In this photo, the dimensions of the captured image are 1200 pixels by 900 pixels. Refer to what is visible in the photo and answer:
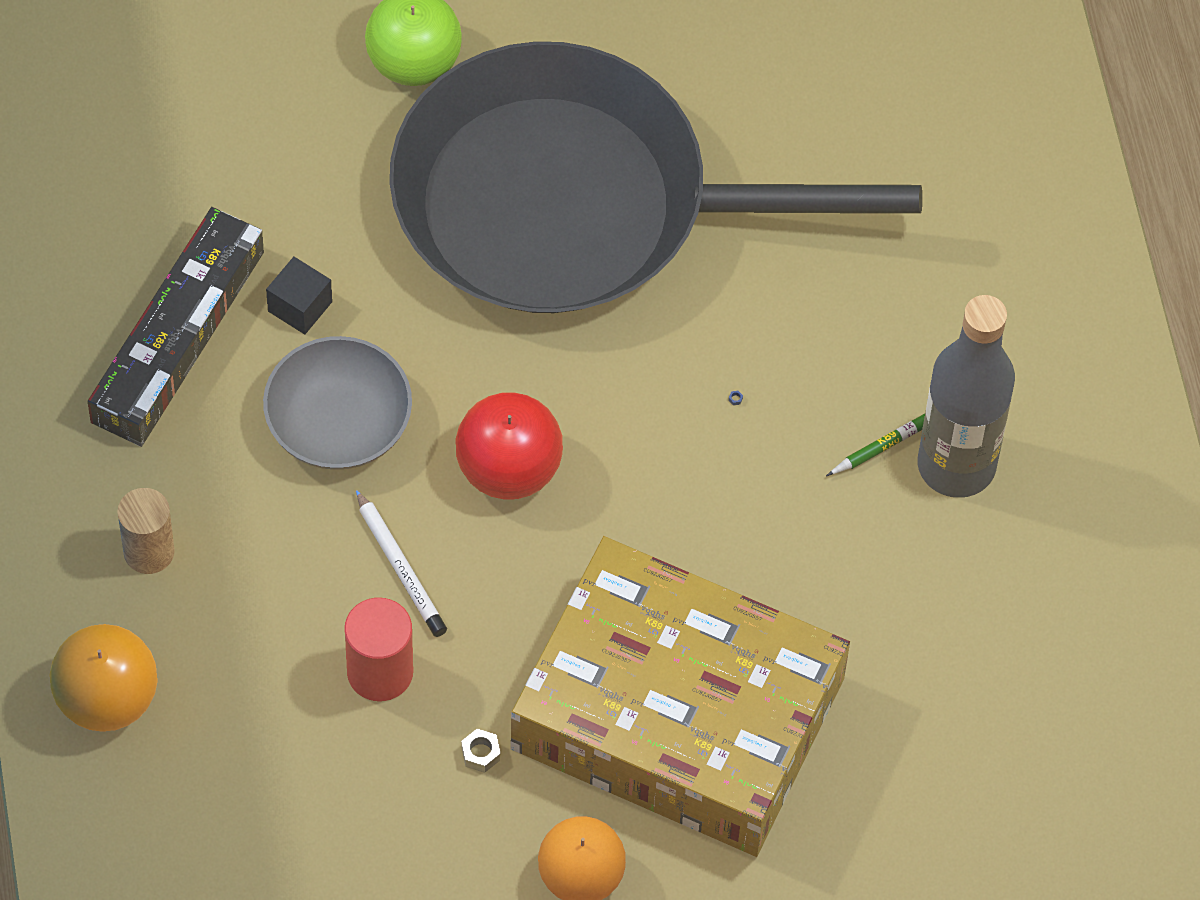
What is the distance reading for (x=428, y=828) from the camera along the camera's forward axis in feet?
11.53

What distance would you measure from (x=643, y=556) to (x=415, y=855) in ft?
0.90

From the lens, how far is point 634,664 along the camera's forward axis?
3.50 meters

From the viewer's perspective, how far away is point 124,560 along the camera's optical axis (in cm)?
360.7

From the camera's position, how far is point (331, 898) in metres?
3.49

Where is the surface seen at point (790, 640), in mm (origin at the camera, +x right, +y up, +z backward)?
(138, -138, -3515)

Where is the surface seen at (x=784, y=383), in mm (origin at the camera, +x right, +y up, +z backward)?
(140, 50, -3688)

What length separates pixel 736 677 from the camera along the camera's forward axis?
3500mm

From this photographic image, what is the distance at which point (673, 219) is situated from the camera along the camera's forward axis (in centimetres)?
373.2

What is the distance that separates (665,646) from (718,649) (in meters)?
0.04

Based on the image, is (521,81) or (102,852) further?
(521,81)

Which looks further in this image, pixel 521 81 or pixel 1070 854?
pixel 521 81

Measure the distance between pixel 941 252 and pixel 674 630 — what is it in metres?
0.42

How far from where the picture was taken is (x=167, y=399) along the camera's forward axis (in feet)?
12.00

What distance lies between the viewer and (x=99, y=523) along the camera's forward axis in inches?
142.53

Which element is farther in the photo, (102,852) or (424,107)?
(424,107)

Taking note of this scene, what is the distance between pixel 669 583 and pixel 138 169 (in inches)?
22.12
